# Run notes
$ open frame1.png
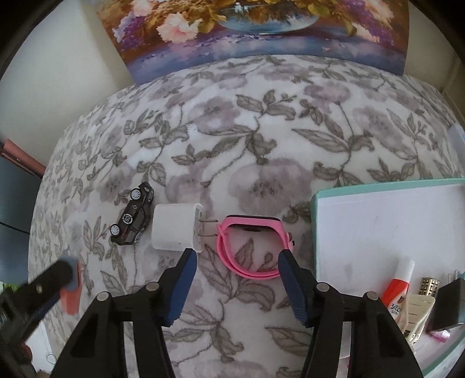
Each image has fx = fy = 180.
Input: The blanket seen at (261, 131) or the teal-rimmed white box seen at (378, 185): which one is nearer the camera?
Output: the teal-rimmed white box
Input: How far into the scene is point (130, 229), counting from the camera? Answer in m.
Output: 0.149 meters
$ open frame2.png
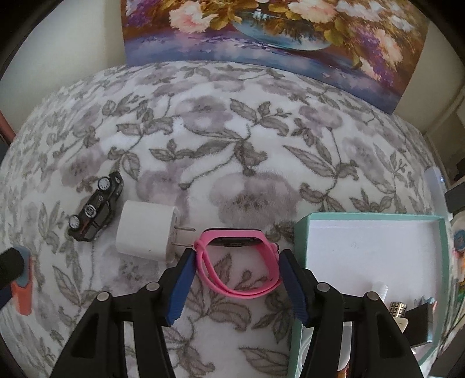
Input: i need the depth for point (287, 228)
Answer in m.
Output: 0.144 meters
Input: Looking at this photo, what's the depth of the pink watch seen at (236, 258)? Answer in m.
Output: 0.133 meters
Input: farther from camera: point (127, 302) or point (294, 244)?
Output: point (294, 244)
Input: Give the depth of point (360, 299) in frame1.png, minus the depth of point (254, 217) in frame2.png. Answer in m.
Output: -0.084 meters
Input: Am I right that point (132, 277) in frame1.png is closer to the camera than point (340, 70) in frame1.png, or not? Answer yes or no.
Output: yes
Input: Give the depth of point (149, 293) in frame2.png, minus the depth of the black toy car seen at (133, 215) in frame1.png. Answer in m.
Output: -0.086 meters
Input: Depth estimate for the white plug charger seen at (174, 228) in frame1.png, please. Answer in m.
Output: 0.139 meters
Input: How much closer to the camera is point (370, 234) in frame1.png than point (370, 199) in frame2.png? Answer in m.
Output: 0.039 meters
